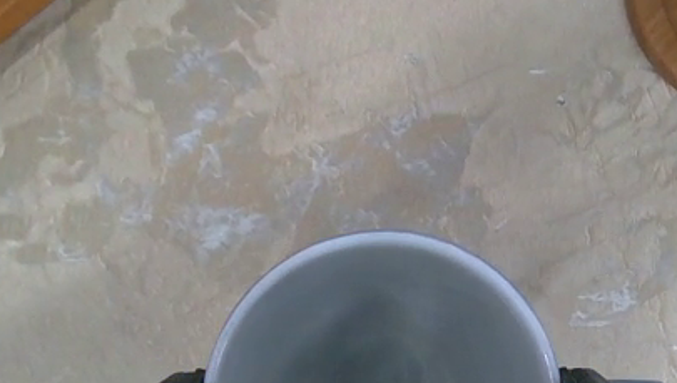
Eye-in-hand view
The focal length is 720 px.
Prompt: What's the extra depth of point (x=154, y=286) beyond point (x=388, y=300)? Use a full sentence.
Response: Depth-wise, point (x=154, y=286) exceeds point (x=388, y=300) by 96 mm.

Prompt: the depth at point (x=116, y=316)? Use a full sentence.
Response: From the viewpoint of this photo, point (x=116, y=316) is 241 mm away.

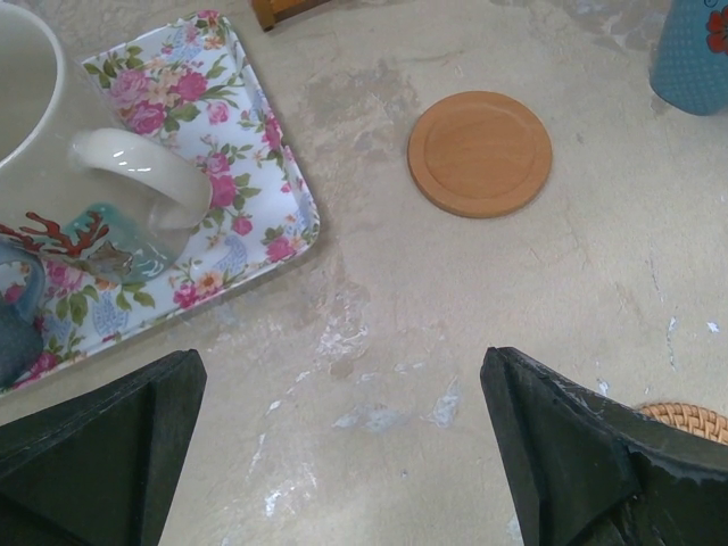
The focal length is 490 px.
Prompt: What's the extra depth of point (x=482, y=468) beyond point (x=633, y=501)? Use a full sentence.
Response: Depth-wise, point (x=482, y=468) exceeds point (x=633, y=501) by 188 mm.

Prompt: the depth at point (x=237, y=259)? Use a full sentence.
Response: From the viewpoint of this photo, point (x=237, y=259) is 308 mm away.

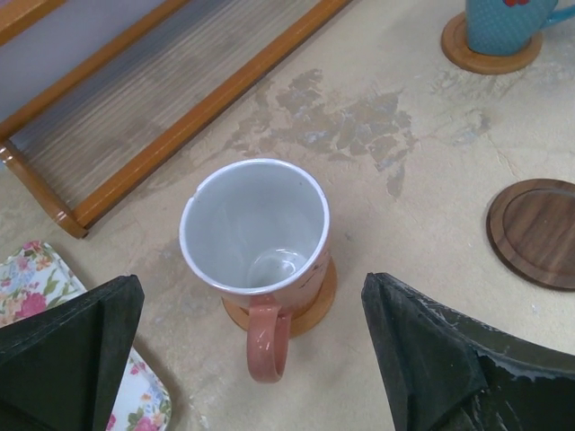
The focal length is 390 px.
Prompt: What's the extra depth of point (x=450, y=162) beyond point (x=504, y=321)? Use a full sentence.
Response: Depth-wise, point (x=450, y=162) exceeds point (x=504, y=321) by 65 mm.

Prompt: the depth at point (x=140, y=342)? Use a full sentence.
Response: From the viewpoint of this photo, point (x=140, y=342) is 293 mm away.

